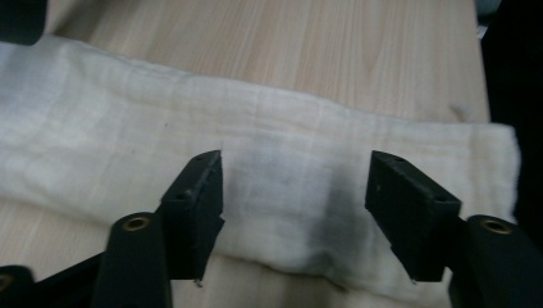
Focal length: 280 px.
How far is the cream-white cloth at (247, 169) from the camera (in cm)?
13.8
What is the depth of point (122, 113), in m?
0.134
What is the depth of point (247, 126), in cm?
13.6
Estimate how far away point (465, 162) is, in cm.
13.7
